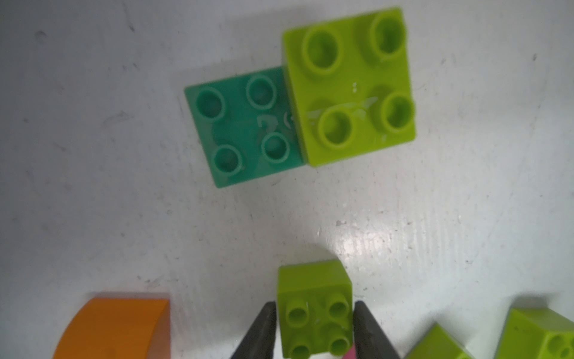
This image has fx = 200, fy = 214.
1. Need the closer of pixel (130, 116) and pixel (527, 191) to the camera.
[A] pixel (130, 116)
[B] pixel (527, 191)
A
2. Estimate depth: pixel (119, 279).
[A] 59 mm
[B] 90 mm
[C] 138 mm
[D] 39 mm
B
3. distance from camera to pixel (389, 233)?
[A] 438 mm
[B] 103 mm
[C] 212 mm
B
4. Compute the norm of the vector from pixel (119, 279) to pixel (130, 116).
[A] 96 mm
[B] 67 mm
B
